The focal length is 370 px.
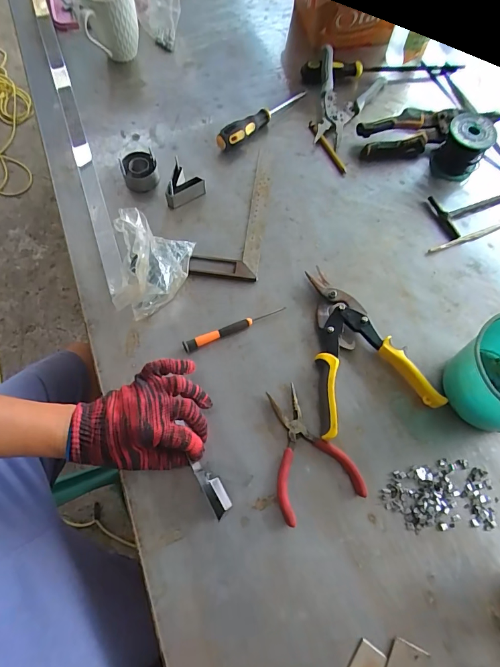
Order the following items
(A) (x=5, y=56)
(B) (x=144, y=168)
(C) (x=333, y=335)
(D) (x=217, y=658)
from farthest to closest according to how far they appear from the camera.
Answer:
(A) (x=5, y=56) → (B) (x=144, y=168) → (C) (x=333, y=335) → (D) (x=217, y=658)

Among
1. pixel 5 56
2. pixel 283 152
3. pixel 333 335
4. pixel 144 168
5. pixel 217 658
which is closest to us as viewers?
pixel 217 658

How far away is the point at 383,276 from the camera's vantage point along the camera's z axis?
546mm

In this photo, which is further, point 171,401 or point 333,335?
point 333,335

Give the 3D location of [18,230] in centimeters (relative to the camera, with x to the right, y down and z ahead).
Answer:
(-86.7, -38.5, 139.9)

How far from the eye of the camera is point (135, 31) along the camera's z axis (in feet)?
1.82

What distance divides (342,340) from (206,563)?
1.009 ft

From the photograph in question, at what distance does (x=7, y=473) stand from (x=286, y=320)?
15.53 inches

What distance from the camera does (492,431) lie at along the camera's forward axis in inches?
17.91

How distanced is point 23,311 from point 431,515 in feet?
4.47

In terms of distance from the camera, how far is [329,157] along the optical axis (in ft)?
2.06

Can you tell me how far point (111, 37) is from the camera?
59.1 centimetres

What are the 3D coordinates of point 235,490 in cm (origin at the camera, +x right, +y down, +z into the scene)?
(-1.6, 17.7, 42.4)

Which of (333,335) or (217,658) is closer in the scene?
(217,658)

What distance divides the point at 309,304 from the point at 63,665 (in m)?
0.47

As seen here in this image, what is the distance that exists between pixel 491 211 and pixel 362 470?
1.517ft

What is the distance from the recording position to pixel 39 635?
361 mm

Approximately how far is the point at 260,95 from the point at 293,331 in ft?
1.68

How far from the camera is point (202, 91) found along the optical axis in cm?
68.7

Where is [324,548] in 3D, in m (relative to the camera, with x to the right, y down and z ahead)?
(0.082, 0.238, 0.415)

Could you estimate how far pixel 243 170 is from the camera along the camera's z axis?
60.6 cm

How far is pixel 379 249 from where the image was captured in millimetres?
561

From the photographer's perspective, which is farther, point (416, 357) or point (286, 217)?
point (286, 217)
